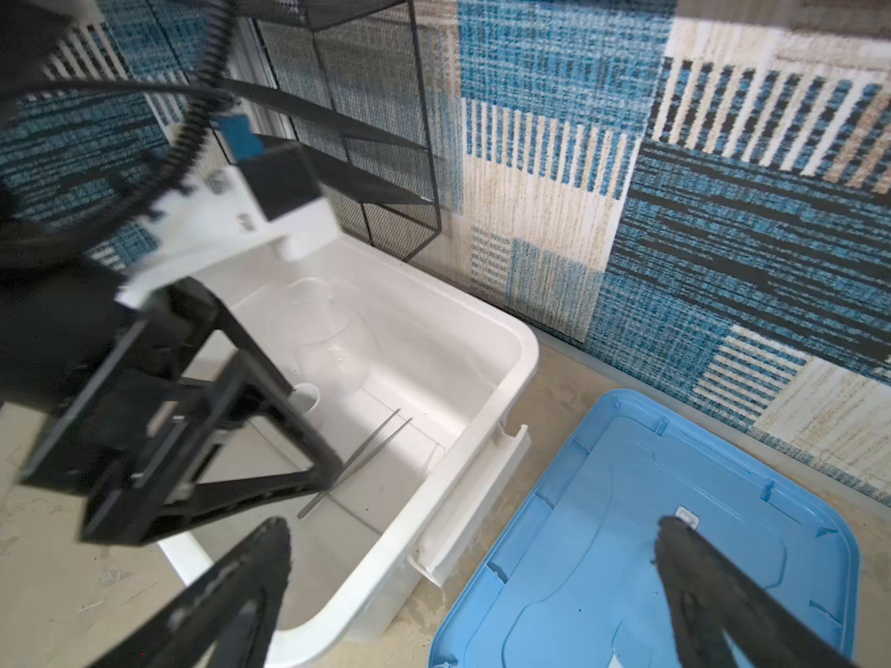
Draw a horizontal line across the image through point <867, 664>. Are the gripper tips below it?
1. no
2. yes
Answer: 1.
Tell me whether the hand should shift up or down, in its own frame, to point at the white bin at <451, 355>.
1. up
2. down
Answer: 2.
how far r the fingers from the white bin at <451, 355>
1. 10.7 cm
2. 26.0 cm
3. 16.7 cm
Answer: 2.
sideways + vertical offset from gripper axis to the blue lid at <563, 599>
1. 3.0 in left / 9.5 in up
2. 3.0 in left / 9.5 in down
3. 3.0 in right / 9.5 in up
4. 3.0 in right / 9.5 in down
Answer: 4.
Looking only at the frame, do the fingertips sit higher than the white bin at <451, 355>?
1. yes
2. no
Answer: 2.
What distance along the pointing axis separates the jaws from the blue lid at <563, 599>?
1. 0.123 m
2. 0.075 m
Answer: 1.
